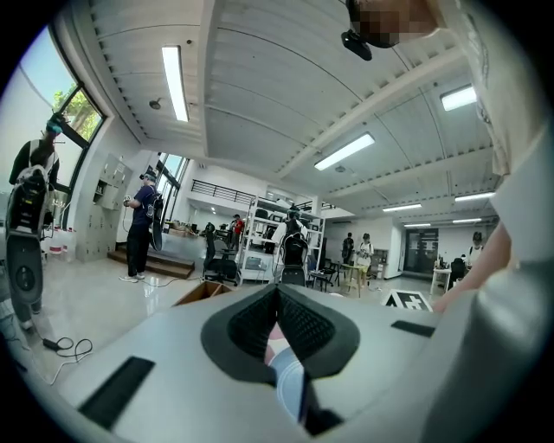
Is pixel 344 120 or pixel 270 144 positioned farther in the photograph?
pixel 270 144

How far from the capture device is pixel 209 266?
2065 millimetres

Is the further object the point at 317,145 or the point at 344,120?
the point at 317,145

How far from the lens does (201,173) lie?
434.4 cm

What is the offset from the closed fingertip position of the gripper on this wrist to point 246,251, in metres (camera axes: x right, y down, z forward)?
(-0.601, 0.573, 2.452)

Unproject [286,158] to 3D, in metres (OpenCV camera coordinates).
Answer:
(0.259, -1.419, 2.831)

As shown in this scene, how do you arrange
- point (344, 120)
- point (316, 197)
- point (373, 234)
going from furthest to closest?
point (373, 234), point (316, 197), point (344, 120)

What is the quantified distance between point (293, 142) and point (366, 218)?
470.5 centimetres

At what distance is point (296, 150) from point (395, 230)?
17.822 ft

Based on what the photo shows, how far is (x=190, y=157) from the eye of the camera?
2719mm

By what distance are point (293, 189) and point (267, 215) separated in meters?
1.326

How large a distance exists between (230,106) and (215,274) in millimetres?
3061

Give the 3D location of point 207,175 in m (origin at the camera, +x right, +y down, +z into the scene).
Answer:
(-2.556, -1.695, 4.429)

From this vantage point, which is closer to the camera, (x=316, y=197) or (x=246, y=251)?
(x=246, y=251)

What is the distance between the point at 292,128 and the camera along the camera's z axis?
1923 millimetres

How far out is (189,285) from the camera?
6.041ft

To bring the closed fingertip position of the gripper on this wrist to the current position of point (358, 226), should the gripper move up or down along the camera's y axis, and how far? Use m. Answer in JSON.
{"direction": "down", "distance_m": 0.200}

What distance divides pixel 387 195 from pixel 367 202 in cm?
87.8

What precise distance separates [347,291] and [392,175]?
3.075 meters

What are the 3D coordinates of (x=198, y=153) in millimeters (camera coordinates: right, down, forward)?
(-1840, -1601, 2664)

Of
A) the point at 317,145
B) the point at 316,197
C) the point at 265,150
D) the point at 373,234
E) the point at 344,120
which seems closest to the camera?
the point at 344,120

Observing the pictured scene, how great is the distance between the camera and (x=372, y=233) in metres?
4.717

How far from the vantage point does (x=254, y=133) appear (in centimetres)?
216.9

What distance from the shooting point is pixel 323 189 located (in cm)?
406.1

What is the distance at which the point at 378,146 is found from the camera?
1.779 m

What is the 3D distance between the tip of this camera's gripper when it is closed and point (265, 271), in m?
2.757

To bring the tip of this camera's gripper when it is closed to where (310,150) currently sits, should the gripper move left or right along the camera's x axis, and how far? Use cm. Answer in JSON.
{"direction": "right", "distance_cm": 62.4}
